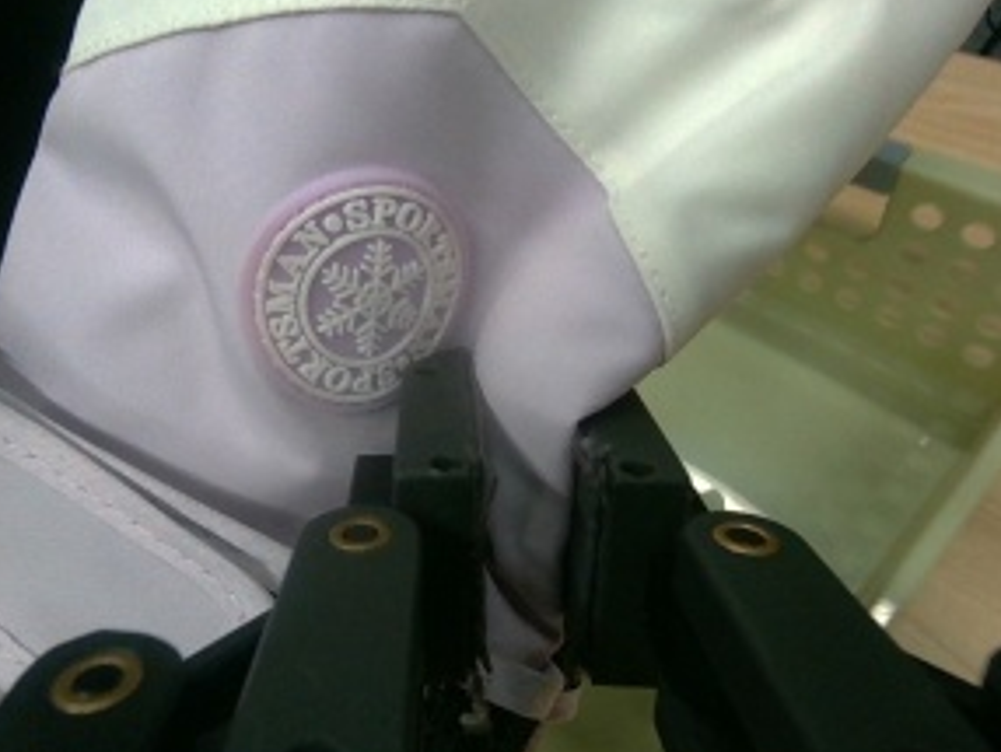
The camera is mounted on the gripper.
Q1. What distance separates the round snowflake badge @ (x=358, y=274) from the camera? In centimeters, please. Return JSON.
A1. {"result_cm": 9.4}

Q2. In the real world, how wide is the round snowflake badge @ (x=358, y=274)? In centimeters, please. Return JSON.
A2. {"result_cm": 2.5}

